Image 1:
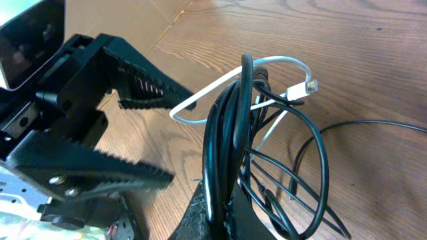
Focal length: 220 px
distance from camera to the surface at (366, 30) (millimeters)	381
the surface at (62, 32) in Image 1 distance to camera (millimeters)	126
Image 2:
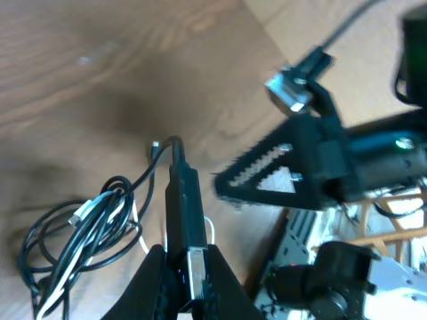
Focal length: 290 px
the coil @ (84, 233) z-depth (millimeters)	206
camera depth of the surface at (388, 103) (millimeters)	760
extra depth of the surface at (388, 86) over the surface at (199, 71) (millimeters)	167
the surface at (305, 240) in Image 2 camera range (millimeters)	548
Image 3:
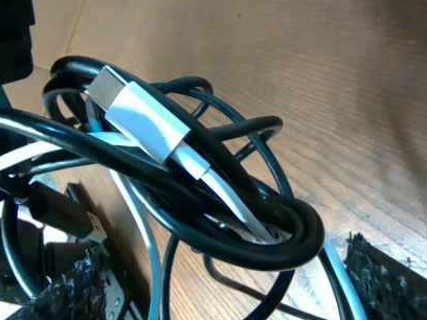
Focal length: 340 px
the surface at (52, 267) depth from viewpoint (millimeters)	435
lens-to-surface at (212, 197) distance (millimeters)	94
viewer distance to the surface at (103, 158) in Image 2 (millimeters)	380
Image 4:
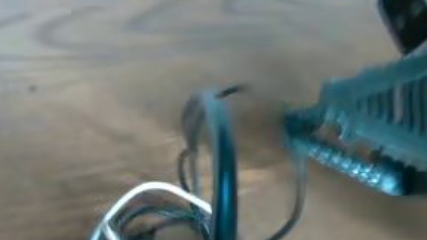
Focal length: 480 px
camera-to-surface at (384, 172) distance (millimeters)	269
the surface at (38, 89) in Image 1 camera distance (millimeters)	131
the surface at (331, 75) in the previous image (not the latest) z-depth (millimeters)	269
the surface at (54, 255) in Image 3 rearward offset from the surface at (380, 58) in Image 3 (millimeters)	200
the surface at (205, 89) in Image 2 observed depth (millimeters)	563
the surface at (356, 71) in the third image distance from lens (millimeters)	253
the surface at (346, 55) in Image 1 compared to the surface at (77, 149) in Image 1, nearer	surface at (77, 149) in Image 1
